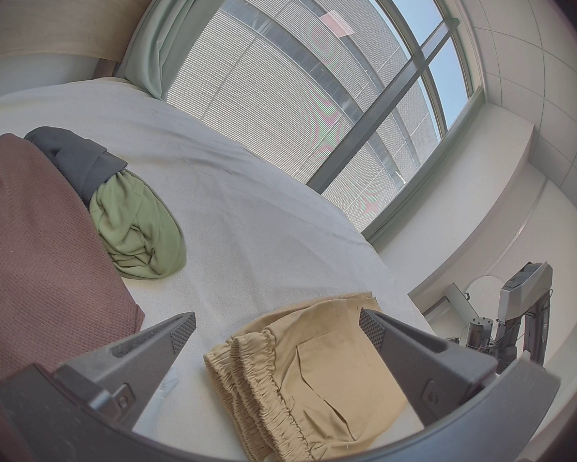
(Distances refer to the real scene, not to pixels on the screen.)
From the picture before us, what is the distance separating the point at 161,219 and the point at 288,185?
0.770 m

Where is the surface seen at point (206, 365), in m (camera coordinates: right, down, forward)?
(-0.067, 0.115, 0.118)

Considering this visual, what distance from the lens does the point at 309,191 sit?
122.3cm

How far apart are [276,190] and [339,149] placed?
1.019 metres

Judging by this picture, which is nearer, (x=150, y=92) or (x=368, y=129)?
(x=150, y=92)

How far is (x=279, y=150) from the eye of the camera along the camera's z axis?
1248mm

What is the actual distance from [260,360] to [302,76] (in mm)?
1332

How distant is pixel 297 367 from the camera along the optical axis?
0.160 meters

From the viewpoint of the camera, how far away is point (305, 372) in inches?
6.46

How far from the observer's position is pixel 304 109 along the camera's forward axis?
42.90 inches

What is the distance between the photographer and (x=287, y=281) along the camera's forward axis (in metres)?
0.299

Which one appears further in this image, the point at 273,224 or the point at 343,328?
the point at 273,224

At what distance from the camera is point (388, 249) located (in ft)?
6.336

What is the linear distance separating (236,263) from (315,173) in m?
1.416

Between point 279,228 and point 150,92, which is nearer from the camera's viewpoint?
point 279,228

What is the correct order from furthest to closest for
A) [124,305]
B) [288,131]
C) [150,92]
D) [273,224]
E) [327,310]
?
[288,131] → [150,92] → [273,224] → [327,310] → [124,305]

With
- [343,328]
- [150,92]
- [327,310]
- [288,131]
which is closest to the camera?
[327,310]

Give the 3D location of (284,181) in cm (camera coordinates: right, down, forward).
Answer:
(-1.8, -26.8, 93.3)

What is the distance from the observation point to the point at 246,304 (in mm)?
211

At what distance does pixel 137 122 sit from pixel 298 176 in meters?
1.275

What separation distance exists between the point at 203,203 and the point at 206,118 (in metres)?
0.934

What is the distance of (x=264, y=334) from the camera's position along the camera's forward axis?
13.3 cm

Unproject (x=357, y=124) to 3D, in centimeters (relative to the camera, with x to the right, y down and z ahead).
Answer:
(59.3, -88.8, 129.2)
